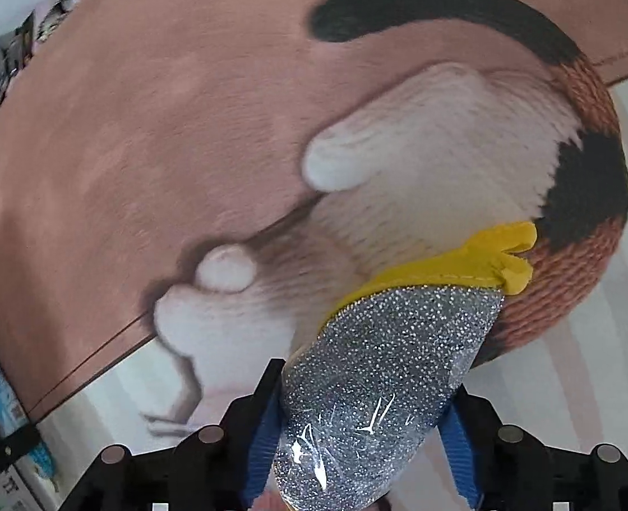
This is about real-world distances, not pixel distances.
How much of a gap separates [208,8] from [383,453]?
187 mm

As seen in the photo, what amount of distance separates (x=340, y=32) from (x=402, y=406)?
0.13m

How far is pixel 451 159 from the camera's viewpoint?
106 millimetres

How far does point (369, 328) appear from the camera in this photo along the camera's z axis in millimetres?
93

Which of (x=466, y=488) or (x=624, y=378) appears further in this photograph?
(x=624, y=378)

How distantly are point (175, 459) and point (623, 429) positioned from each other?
0.18 m

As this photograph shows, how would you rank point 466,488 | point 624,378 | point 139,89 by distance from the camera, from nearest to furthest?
1. point 466,488
2. point 624,378
3. point 139,89

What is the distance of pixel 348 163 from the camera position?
0.11 meters

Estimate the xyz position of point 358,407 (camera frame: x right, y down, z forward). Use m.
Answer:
(0.012, 0.043, 0.092)

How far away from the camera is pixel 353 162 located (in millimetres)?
113

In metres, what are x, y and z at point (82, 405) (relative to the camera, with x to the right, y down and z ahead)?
(-0.136, 0.080, 0.151)

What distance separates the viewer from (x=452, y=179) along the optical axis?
106mm

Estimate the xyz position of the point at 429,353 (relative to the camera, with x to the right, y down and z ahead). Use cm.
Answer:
(3.1, 2.7, 8.9)

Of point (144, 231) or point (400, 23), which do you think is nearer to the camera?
point (400, 23)

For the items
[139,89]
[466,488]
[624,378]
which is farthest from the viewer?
[139,89]

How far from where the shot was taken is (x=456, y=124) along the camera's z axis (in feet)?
0.34

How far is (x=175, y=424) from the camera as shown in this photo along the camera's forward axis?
0.451 ft

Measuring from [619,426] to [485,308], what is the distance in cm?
10.9

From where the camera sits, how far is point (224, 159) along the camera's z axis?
4.83 inches

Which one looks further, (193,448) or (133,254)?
(133,254)

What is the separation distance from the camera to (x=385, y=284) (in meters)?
0.09

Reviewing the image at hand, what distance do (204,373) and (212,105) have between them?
0.10 m

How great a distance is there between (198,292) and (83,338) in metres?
0.08
